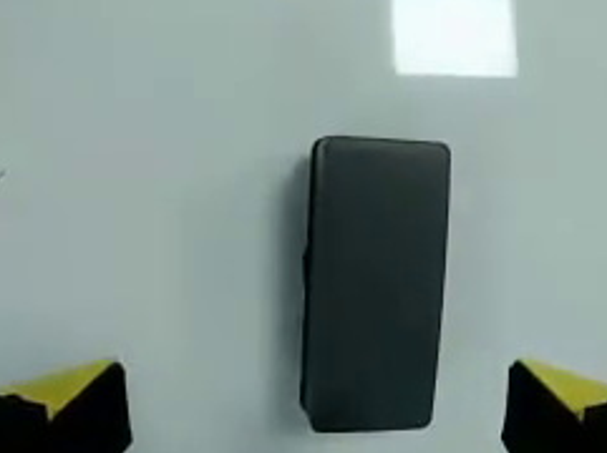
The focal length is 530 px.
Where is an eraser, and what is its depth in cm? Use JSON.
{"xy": [376, 255], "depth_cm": 17.7}
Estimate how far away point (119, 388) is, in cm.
9.9
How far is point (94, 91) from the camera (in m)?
0.217
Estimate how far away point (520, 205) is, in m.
0.226
